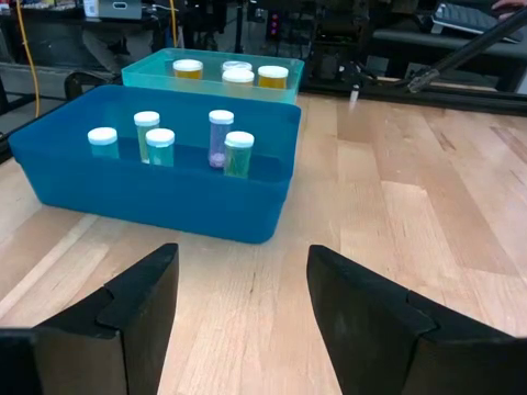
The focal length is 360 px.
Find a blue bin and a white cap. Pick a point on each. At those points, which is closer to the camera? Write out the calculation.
Blue bin: pixel (182, 198), depth ≈ 30.0 cm
White cap: pixel (102, 136), depth ≈ 33.8 cm
Depths: 30.0 < 33.8
Answer: blue bin
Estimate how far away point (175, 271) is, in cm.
9.9
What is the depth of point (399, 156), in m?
0.467
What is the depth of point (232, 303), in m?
0.262
